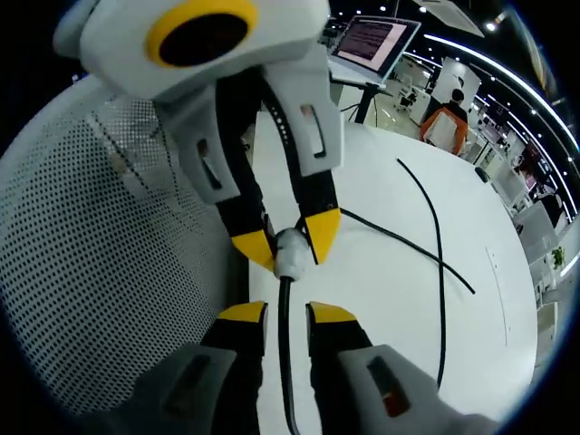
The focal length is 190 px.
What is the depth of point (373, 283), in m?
0.222
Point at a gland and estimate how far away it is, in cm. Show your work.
Location: (290, 256)
Endpoints: (294, 228), (294, 280)
Size in the image = 280 − 228 = 52 px
True size ≈ 3.1 cm
Depth = focal length × true size ÷ size in the image = 190 × 3.1 ÷ 52 = 11.3 cm
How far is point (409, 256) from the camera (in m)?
0.252
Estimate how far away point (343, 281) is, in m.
0.219
